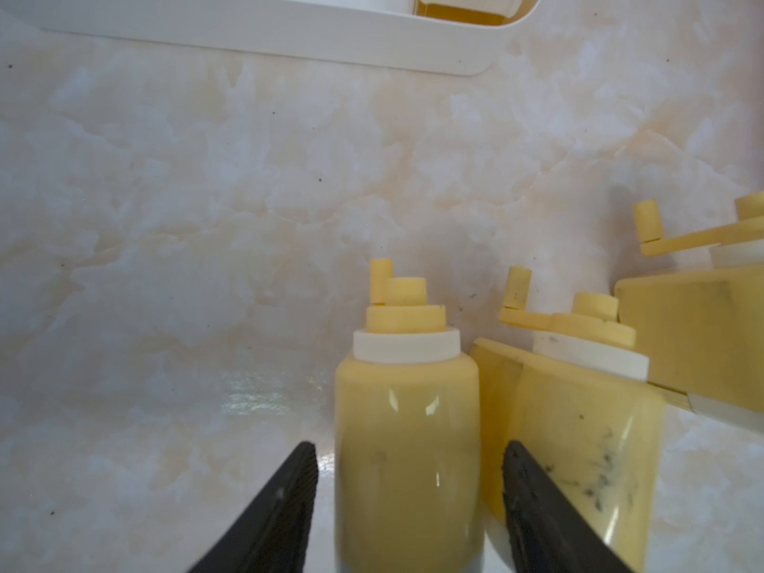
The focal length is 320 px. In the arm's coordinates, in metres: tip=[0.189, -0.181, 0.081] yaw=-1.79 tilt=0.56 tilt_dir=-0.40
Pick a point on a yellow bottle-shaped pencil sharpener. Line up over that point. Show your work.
Yellow bottle-shaped pencil sharpener: pixel (755, 331)
Where the gripper would land: (412, 461)
Error right in the image ~ 0.120 m
Error up in the image ~ 0.034 m
Image right, in the arm's axes = (cos(yaw), sin(yaw)) = (cos(-1.79), sin(-1.79)) = (-0.217, -0.976)
Image up, in the arm's axes = (-sin(yaw), cos(yaw)) = (0.976, -0.217)
Move = error right * image right + error up * image up = 0.120 * (-0.217, -0.976) + 0.034 * (0.976, -0.217) = (0.007, -0.124) m
New position = tip + move = (0.189, -0.181) + (0.007, -0.124) = (0.196, -0.305) m
Distance to move = sqrt(0.007**2 + (-0.124)**2) = 0.124 m
Already lined up (within 0.02 m)? 0.124 >= 0.02, so no
